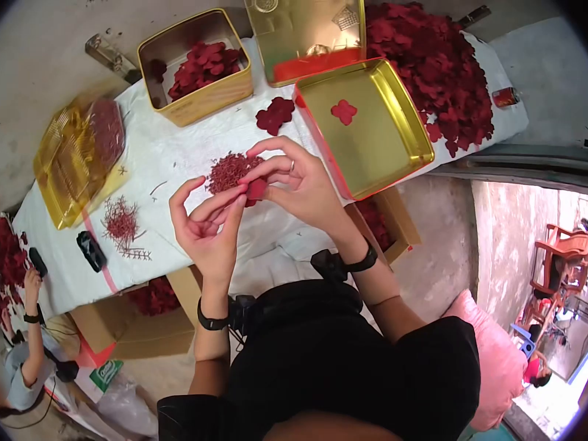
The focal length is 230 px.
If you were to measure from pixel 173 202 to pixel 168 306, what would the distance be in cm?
89.3

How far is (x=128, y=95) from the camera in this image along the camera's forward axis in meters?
0.360

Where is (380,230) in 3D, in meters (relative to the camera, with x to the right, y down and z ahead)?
(0.365, 0.041, 0.910)

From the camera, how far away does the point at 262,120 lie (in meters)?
0.411

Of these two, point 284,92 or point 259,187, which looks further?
point 284,92

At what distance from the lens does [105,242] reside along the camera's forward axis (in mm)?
404

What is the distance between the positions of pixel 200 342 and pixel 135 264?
259 mm

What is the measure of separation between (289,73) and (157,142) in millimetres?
334

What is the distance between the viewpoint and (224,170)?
42.0 centimetres

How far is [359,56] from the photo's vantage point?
1.346ft

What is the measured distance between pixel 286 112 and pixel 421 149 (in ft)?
1.061

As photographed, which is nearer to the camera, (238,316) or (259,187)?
(259,187)

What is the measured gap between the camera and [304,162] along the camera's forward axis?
0.804 ft

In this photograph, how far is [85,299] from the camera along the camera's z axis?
41.9 cm

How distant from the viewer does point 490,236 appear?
4.106ft

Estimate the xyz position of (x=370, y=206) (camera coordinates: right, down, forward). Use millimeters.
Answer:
(301, -55, 861)

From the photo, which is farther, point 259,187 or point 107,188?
point 107,188

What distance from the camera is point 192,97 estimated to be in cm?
30.6

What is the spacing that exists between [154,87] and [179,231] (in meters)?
0.386

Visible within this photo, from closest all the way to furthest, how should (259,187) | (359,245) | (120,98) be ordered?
(259,187), (359,245), (120,98)

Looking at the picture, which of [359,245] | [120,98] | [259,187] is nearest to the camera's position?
[259,187]

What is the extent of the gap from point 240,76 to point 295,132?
0.162 metres

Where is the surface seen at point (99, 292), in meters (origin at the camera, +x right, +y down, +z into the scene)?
(-0.510, 0.190, 0.409)
